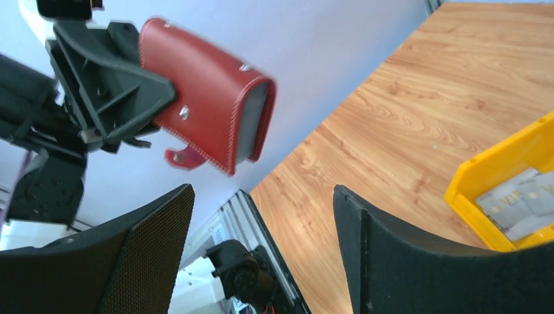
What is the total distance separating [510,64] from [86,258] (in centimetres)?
66.4

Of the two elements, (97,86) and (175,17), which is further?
(175,17)

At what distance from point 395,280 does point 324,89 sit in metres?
0.699

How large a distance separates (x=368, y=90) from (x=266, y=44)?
0.272 meters

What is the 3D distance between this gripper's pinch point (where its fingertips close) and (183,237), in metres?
0.045

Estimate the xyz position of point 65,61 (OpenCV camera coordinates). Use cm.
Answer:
(-17.1, -7.6, 22.8)

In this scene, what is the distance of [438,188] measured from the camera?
45.5cm

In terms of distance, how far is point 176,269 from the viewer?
125mm

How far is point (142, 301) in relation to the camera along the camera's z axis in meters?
0.093

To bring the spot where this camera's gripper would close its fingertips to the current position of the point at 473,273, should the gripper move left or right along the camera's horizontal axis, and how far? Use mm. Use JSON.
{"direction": "right", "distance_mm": 39}

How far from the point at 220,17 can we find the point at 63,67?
41.5 cm

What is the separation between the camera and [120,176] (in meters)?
0.652

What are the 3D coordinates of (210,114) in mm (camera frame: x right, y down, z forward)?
(-40, -25, 174)

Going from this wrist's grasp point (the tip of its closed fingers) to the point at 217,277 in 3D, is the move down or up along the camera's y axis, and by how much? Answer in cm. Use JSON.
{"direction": "down", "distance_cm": 16.7}

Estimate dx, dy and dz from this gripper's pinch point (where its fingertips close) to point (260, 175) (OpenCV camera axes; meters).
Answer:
(-0.033, 0.037, 0.642)

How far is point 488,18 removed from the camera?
58.8 centimetres

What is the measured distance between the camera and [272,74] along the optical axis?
67.2 centimetres

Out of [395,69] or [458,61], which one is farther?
[395,69]

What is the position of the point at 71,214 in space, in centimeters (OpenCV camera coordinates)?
(-22.0, 6.4, 30.2)

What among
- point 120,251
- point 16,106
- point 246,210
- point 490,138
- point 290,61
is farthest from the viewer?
point 246,210

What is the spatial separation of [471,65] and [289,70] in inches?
14.87

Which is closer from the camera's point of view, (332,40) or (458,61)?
(458,61)

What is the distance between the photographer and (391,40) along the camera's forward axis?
742 mm

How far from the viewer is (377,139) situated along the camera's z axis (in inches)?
23.26

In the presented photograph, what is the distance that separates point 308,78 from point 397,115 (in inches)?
9.25

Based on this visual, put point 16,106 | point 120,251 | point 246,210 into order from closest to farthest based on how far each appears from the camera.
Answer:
point 120,251 → point 16,106 → point 246,210

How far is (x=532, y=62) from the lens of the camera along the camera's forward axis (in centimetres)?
47.6
